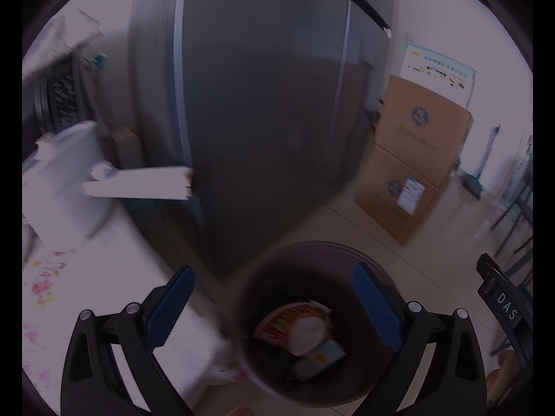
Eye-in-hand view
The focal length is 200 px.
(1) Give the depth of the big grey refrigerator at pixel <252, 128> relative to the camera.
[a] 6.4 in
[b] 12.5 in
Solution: b
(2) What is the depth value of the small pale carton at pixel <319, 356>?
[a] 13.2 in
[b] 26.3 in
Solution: a
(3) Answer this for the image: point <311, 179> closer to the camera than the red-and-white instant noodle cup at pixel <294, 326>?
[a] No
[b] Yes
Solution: a
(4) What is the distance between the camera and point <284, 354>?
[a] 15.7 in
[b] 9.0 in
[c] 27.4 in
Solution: a
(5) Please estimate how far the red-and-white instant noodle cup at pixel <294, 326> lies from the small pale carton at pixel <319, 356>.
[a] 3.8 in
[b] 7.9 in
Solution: a
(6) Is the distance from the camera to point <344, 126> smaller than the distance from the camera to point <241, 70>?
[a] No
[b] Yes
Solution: a
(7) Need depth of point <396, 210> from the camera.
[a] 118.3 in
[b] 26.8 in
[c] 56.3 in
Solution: b
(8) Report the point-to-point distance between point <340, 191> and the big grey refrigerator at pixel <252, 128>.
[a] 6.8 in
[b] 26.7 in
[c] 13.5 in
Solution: b
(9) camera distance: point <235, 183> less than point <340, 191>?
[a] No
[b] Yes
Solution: b
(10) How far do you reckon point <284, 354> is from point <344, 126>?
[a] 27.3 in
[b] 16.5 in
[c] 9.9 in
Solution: a
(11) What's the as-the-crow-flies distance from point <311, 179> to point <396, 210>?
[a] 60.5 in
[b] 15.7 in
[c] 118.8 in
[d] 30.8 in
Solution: b
